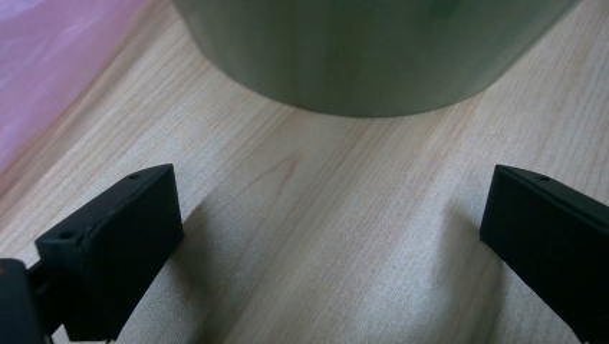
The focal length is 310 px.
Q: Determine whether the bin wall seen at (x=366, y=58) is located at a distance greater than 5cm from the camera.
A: yep
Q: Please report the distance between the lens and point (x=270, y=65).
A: roughly 10.2cm
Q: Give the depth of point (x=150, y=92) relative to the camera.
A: roughly 11.8cm
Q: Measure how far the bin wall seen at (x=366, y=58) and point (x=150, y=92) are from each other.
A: roughly 8.2cm
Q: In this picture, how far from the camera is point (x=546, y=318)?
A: roughly 8.6cm
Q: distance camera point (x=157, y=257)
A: roughly 7.4cm
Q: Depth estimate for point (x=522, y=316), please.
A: roughly 8.7cm
